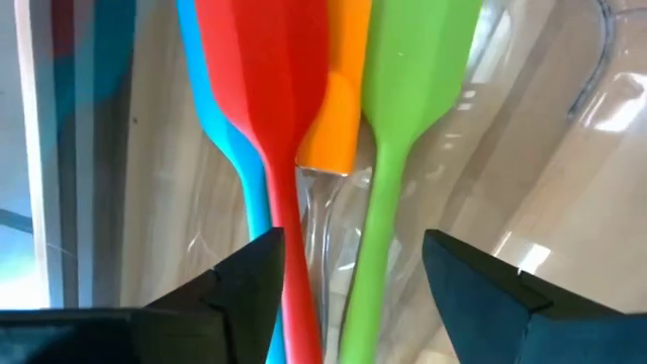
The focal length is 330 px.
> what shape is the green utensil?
it has a wide, flat head that tapers into a long, thin handle.
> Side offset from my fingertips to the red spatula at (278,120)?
left by 1.0 in
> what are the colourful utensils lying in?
a clear plastic-looking container
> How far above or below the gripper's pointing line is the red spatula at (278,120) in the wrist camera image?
up by 1.5 in
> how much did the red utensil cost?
i can't tell its price from the photo.
